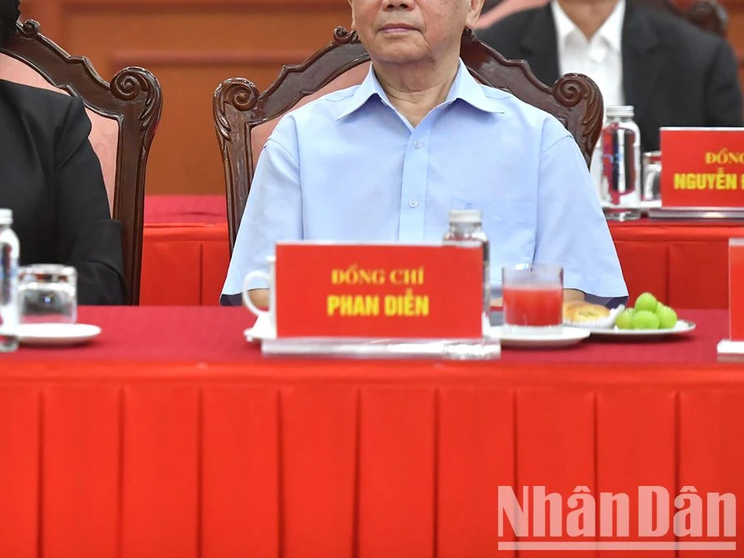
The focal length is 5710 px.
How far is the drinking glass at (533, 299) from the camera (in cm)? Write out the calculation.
Edges: (532, 265), (532, 326)
True size ≈ 7.6 cm
Size in pixels = 326 − 265 = 61 px
Depth = focal length × true size / size in pixels = 5710 × 7.6 / 61 = 711.4 cm
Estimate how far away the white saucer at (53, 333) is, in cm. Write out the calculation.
Edges: (15, 333), (101, 332)
True size ≈ 10.5 cm
Size in pixels = √((101 − 15)² + (333 − 332)²) = 86 px
Depth = focal length × true size / size in pixels = 5710 × 10.5 / 86 = 697.2 cm
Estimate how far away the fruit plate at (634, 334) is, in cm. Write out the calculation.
Edges: (589, 333), (694, 328)
True size ≈ 13.0 cm
Size in pixels = √((694 − 589)² + (333 − 328)²) = 105 px
Depth = focal length × true size / size in pixels = 5710 × 13.0 / 105 = 707.0 cm
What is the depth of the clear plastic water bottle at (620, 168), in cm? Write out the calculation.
Edges: (629, 105), (627, 213)
True size ≈ 16.3 cm
Size in pixels = √((629 − 627)² + (213 − 105)²) = 108 px
Depth = focal length × true size / size in pixels = 5710 × 16.3 / 108 = 861.8 cm
